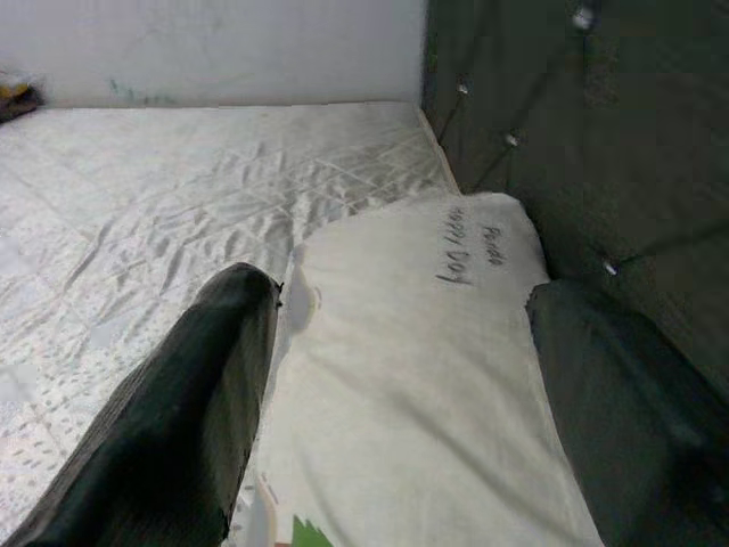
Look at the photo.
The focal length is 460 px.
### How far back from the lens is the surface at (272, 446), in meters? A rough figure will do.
I'd say 0.31 m.

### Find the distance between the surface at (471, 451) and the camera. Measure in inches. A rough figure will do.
The camera is 12 in from the surface at (471, 451).

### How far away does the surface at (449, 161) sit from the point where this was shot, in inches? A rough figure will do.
It's roughly 38 in from the lens.

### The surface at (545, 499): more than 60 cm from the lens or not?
no

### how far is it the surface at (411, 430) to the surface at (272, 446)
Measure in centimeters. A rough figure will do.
It's about 10 cm.

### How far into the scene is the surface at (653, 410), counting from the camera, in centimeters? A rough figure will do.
It's roughly 6 cm from the lens.

